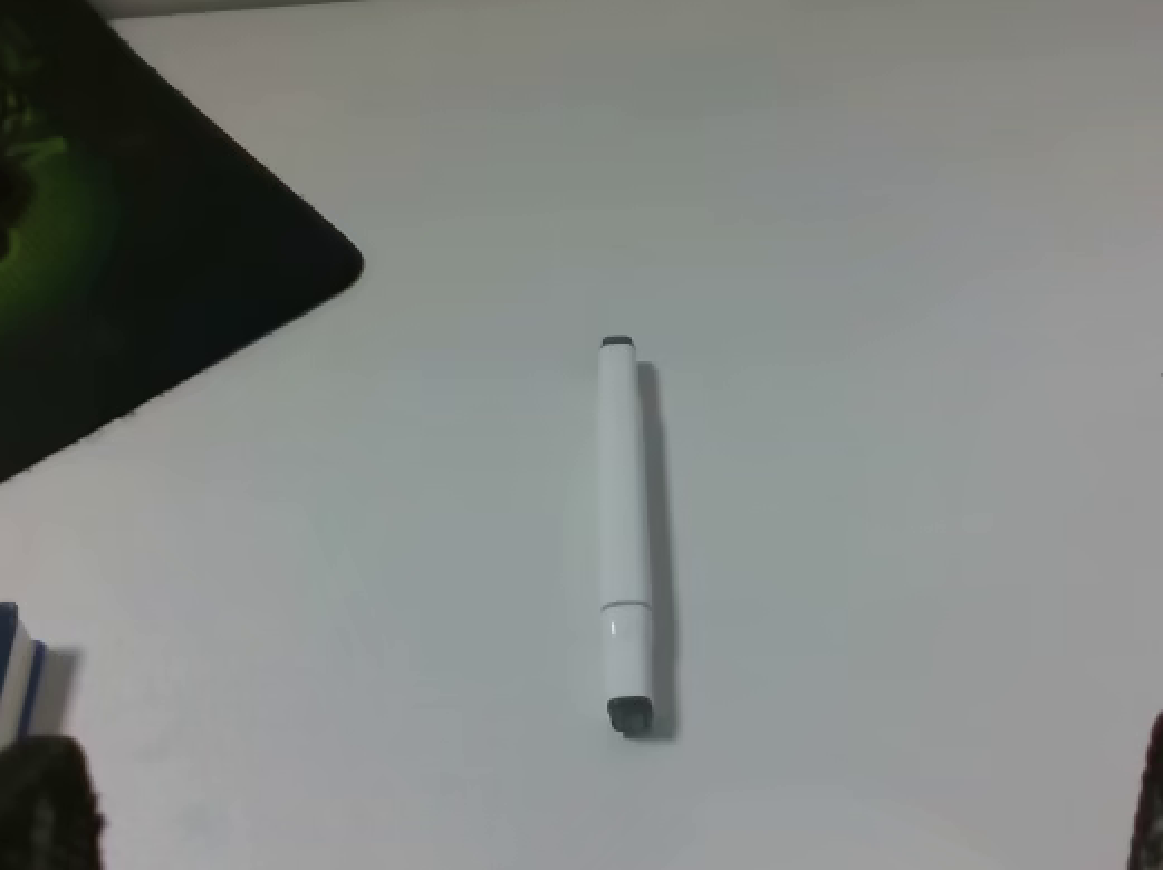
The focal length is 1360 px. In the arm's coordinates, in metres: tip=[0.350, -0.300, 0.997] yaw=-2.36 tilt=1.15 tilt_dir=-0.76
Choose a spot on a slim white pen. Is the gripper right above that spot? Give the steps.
Slim white pen: pixel (621, 534)
Where the gripper would land: below the picture
Error right in the picture ≈ 0.010 m
Error up in the picture ≈ 0.222 m
Picture right, in the arm's axes = (cos(yaw), sin(yaw)) = (cos(-2.36), sin(-2.36)) = (-0.710, -0.704)
Picture up, in the arm's axes = (-sin(yaw), cos(yaw)) = (0.704, -0.710)
Move = error right × picture right + error up × picture up = 0.010 × (-0.710, -0.704) + 0.222 × (0.704, -0.710) = (0.149, -0.165) m
Target = tip + move = (0.350, -0.300) + (0.149, -0.165) = (0.499, -0.465) m
Length of the move = √(0.149² + (-0.165)²) = 0.222 m
Lined up (within 0.02 m)? 0.222 ≥ 0.02, so no
